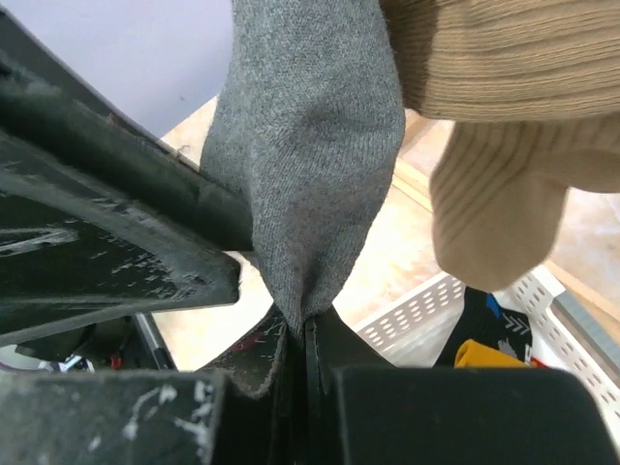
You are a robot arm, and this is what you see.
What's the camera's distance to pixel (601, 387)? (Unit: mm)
325mm

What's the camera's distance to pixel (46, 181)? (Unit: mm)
76mm

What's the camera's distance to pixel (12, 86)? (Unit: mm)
86mm

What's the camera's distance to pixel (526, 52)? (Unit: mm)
96mm

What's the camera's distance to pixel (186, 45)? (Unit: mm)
653mm

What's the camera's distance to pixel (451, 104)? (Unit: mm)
110mm

